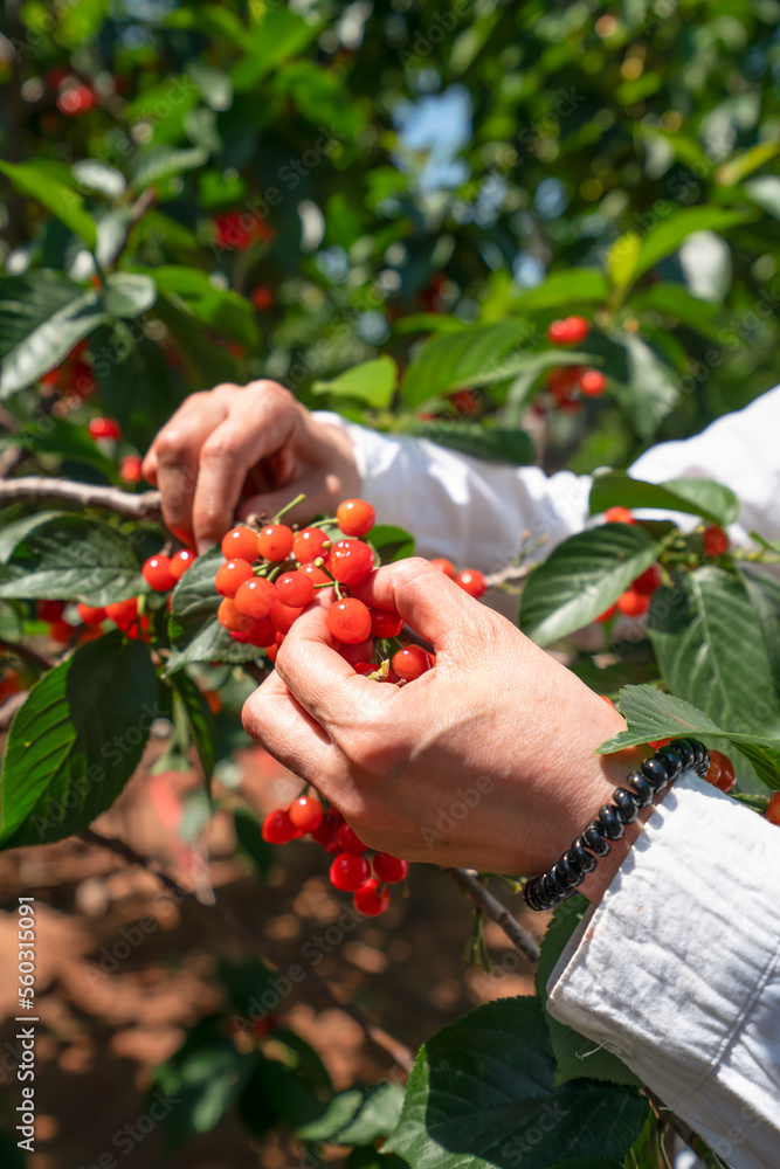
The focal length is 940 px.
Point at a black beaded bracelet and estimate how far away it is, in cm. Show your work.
Pixel: (616, 821)
Opposite edges: (530, 905), (696, 739)
Size in the image = sqrt((696 - 530)**2 + (905 - 739)**2) = 235 px
Real size ~ 6.3 cm
Distance = focal length * real size / size in the image = 940 * 6.3 / 235 = 25.2 cm
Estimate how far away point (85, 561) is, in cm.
36.8
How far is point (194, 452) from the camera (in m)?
0.358
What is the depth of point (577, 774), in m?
0.255
